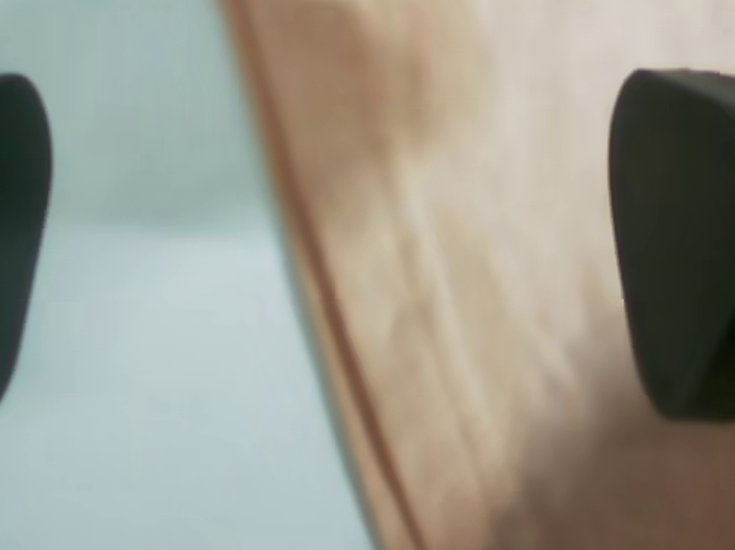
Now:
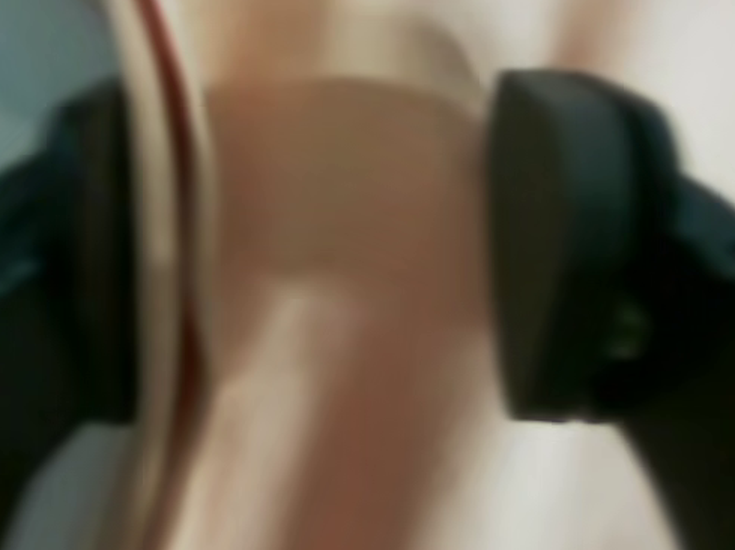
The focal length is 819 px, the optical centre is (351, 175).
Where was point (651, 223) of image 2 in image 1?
on the gripper
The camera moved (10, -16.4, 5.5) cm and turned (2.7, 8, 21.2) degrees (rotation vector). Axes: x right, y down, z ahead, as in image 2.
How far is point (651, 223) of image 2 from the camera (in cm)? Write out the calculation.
Match in image 1: it moves with the camera, so can't triangulate
Depth ≈ 8.4 cm
